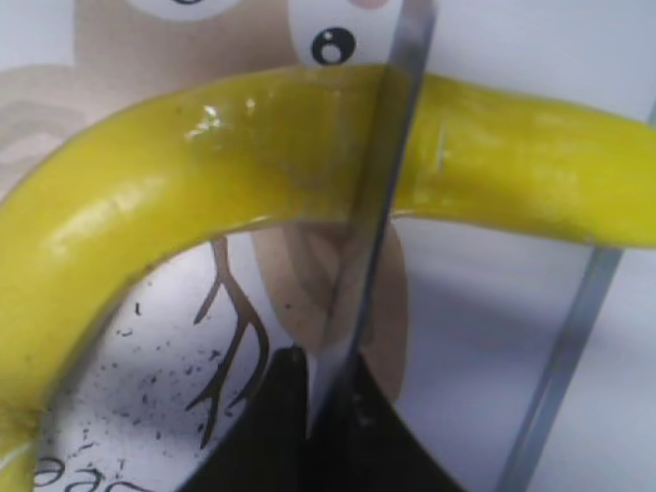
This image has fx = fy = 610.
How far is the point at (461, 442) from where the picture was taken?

17.0 cm

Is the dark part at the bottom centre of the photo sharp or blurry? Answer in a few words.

It is blurry

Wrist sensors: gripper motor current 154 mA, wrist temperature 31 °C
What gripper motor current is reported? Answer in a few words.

154 mA

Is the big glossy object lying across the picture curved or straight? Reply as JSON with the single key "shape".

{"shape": "curved"}

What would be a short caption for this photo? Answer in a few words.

Curved yellow object over a cartoon picture

